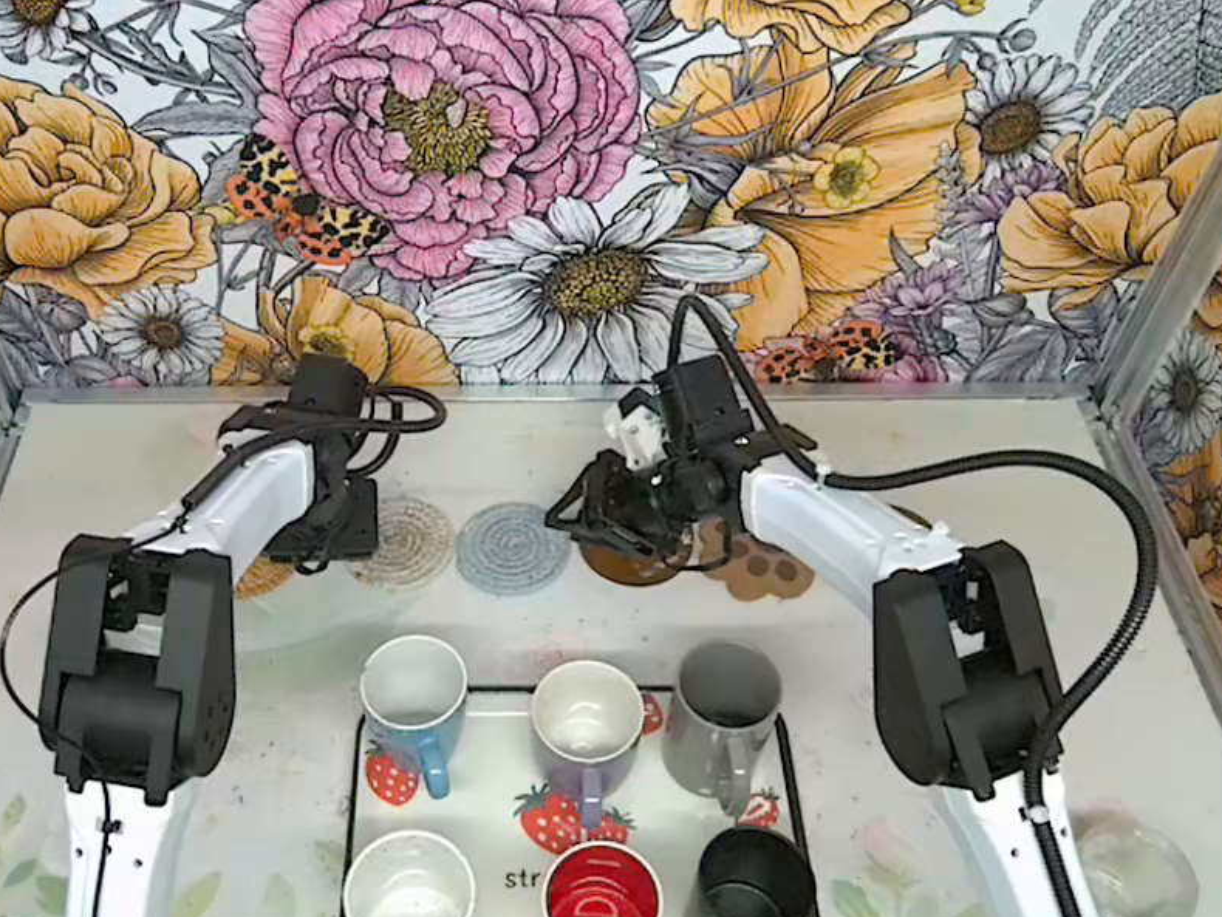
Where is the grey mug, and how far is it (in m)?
(727, 688), 0.908 m
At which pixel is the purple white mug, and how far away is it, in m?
(590, 712), 0.931 m
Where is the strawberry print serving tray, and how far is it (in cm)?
(523, 848), 92.7 cm
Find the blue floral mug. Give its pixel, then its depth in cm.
(412, 687), 94.2 cm
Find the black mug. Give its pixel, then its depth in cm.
(758, 885), 88.0 cm
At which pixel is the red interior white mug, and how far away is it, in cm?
(602, 902), 87.1 cm
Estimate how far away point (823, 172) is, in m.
1.091
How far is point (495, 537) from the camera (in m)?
1.115
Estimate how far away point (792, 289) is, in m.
1.195
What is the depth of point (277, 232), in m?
1.137
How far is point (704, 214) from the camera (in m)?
1.120
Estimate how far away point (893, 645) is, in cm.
68.4
